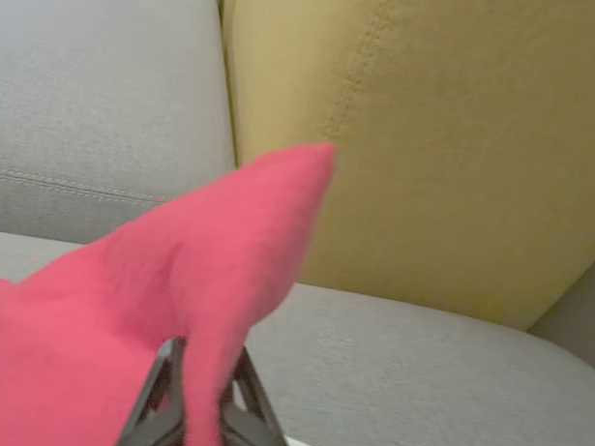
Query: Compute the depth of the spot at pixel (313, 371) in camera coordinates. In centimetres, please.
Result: 27.4
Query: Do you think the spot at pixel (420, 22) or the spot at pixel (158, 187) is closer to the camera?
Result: spot at pixel (420, 22)
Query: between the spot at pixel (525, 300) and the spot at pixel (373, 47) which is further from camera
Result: spot at pixel (525, 300)
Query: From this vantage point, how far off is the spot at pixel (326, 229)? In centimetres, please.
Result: 43.1
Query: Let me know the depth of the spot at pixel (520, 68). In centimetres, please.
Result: 35.8
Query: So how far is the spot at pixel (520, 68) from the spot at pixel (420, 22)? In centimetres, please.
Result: 7.1
